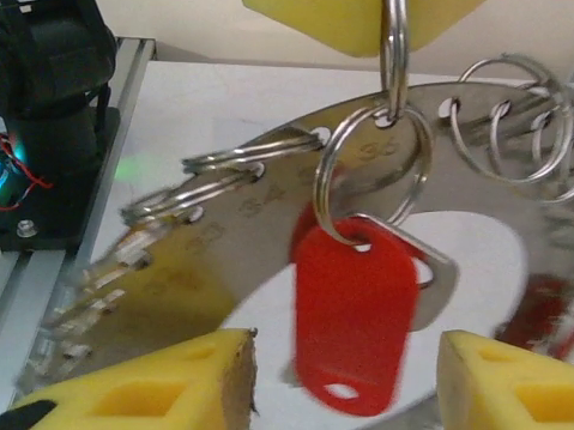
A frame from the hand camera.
Q1. Shift the hand to face the small tag at (356, 296): how much over and up or down?
A1. About 2mm right and 9mm up.

Q2. How much reach is still needed along the approach axis to get level with the small tag at (356, 296)?
A2. That'd be 6mm.

